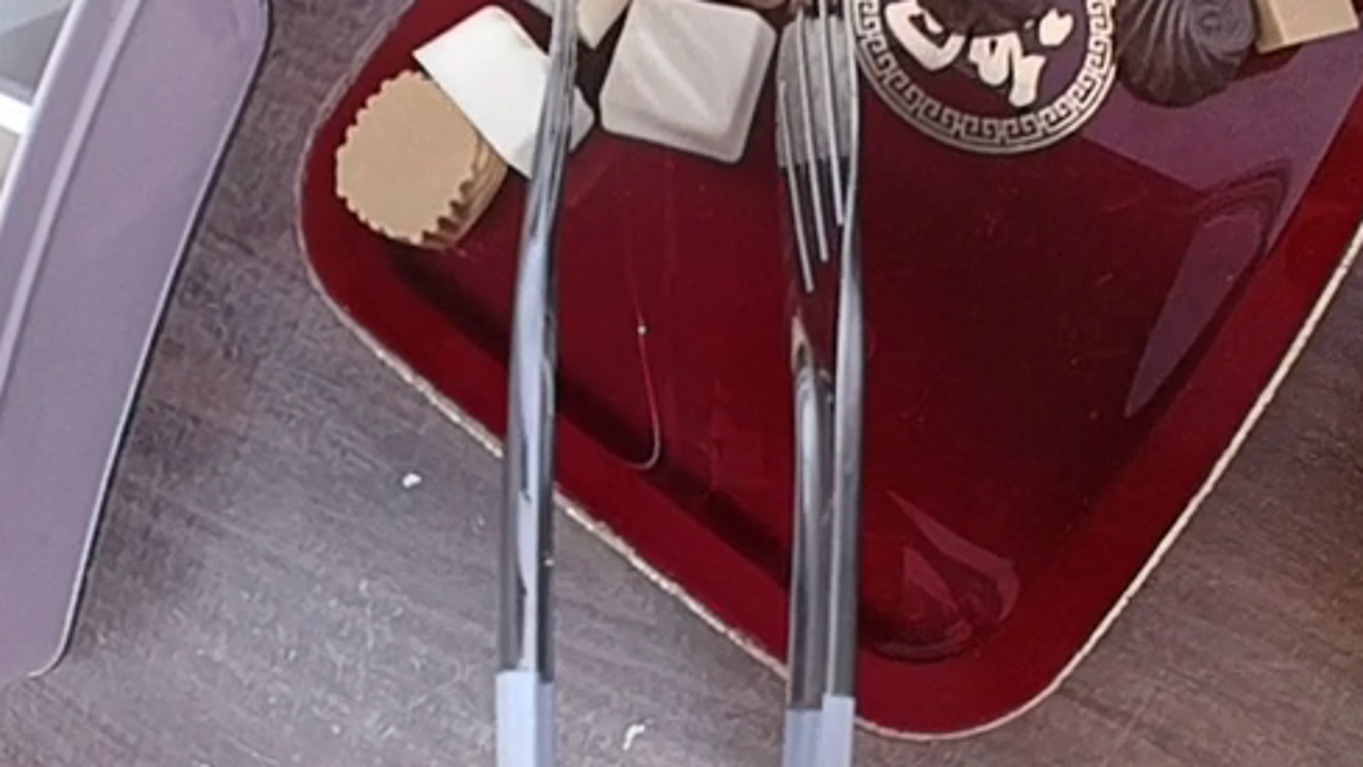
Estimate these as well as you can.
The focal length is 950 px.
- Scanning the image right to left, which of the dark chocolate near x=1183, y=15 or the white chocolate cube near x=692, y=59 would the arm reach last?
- The white chocolate cube.
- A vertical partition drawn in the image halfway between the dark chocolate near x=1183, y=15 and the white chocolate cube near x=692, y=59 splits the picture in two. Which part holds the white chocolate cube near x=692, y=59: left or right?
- Left.
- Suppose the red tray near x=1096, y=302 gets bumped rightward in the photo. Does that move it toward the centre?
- No.
